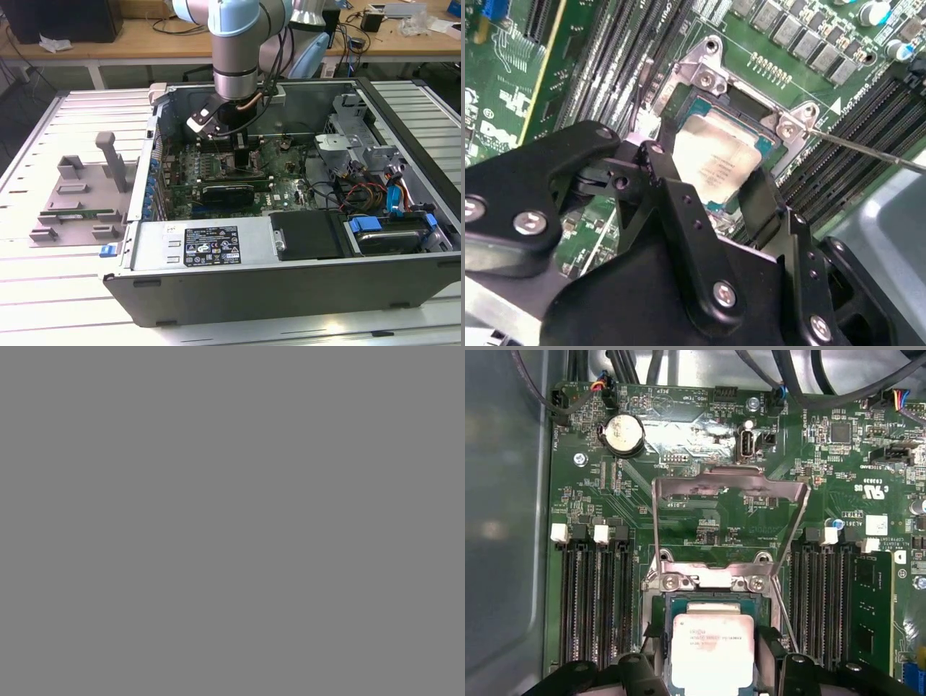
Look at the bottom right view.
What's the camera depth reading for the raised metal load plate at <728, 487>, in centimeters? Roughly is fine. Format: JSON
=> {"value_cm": 16}
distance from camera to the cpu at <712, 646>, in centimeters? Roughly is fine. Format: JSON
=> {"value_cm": 15}
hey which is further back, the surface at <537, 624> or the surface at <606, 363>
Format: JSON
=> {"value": "surface at <606, 363>"}
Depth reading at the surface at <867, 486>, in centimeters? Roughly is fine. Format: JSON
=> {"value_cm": 16}
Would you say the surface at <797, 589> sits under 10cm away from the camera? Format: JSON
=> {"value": false}
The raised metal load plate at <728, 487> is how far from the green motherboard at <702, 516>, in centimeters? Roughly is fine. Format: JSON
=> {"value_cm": 2}
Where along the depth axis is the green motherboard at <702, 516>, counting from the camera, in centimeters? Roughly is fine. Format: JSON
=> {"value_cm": 16}
